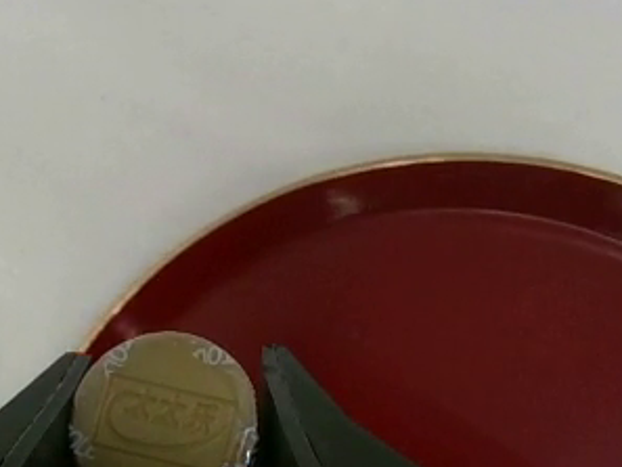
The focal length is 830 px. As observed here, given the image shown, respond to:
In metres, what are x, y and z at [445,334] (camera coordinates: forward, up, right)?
(0.298, -0.036, 0.046)

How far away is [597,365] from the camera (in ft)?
0.960

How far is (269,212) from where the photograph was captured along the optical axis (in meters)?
0.299

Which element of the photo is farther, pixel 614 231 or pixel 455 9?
pixel 455 9

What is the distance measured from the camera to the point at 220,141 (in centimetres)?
33.7

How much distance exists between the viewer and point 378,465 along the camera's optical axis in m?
0.091

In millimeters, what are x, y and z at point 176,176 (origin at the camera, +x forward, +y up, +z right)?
(331, 23, -54)

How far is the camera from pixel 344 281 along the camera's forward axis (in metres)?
0.307

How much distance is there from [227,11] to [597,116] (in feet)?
0.522

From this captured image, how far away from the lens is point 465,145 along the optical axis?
33.3 centimetres

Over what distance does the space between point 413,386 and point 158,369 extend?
0.600 ft

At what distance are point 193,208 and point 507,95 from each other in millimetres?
133

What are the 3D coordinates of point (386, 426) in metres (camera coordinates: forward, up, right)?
(0.285, -0.066, 0.025)

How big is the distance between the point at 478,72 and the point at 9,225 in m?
0.200

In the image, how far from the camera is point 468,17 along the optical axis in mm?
359

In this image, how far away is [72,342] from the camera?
11.89 inches

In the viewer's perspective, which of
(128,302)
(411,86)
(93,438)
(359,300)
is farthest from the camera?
(411,86)

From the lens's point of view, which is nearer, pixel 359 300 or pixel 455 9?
pixel 359 300

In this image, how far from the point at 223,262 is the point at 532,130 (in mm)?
132

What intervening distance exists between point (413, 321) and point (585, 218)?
0.233 feet

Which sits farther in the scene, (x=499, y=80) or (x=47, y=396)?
(x=499, y=80)

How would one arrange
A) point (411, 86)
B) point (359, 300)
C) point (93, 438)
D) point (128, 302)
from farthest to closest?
1. point (411, 86)
2. point (359, 300)
3. point (128, 302)
4. point (93, 438)

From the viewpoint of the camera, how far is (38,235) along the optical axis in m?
0.321
